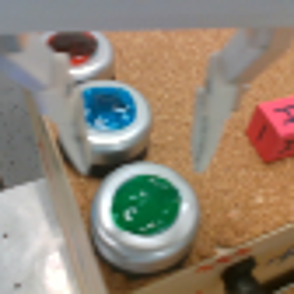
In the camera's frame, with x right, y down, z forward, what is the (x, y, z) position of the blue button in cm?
[-3.1, -2.6, 26.0]
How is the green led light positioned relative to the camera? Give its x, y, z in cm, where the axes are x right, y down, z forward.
[-0.3, 3.4, 21.7]
